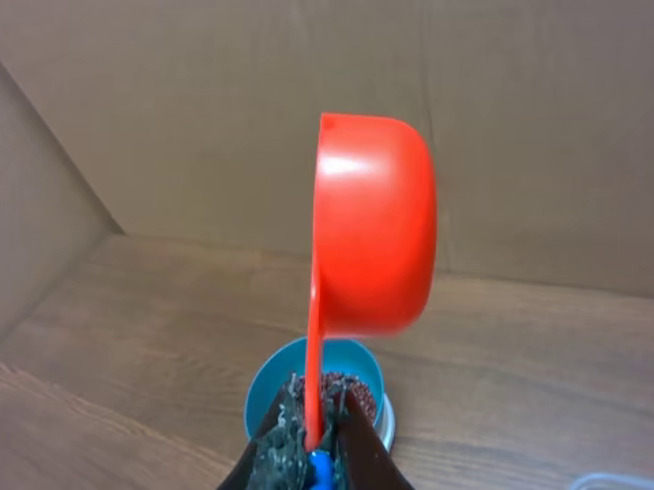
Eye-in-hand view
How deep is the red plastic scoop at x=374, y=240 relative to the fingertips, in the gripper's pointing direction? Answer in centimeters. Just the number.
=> 0.8
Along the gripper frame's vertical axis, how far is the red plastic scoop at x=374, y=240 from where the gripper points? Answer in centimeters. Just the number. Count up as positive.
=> 3.5
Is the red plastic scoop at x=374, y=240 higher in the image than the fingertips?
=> yes
